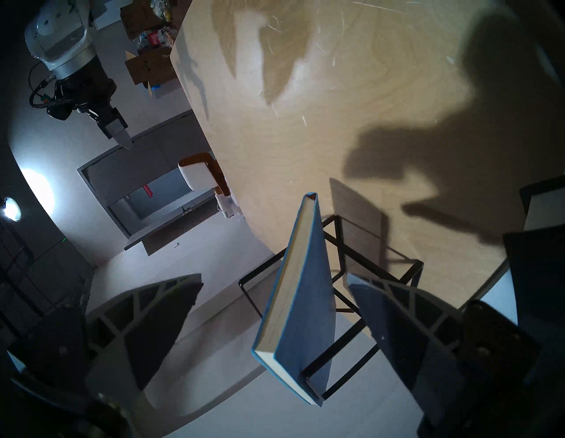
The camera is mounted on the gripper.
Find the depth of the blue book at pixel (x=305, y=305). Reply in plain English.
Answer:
Its depth is about 15.0 cm.
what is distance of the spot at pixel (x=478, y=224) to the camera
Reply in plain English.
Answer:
12.2 cm, roughly.
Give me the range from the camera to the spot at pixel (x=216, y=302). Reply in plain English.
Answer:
Looks like 176.2 cm.
